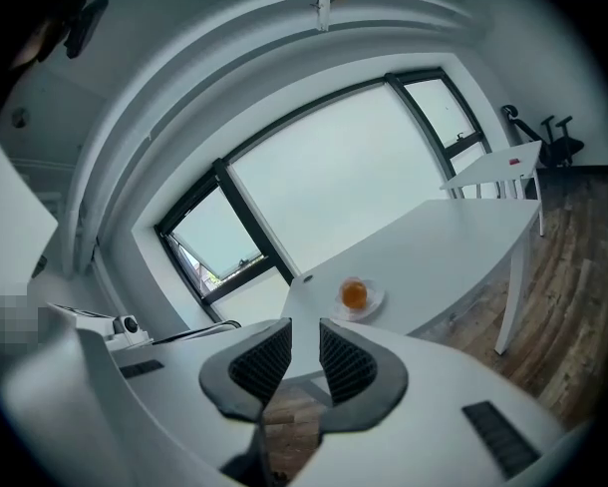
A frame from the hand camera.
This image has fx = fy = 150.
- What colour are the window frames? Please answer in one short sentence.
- The window frames are black.
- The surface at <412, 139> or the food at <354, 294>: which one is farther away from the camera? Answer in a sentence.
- The more distant is the surface at <412, 139>.
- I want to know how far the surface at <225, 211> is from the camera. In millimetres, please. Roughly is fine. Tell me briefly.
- Estimated at 1168 mm.
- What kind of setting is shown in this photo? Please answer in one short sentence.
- The setting is an indoor room with tables, large windows and a wood-look floor.
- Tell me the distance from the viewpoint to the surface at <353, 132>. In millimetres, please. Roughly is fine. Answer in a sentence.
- It's about 966 mm away.
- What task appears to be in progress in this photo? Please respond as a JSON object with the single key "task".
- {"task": "The gripper appears to be approaching a round object on a dish, possibly to pick it up."}
